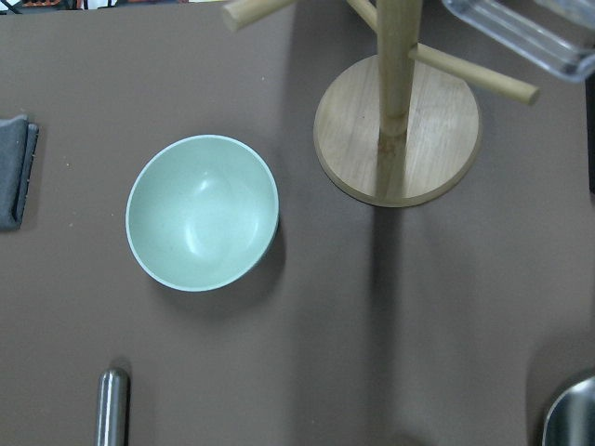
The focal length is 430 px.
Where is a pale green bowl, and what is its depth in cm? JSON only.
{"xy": [203, 206], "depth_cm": 41.2}
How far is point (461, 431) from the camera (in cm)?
33.6
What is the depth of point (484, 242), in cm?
36.3
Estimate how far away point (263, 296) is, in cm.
38.9
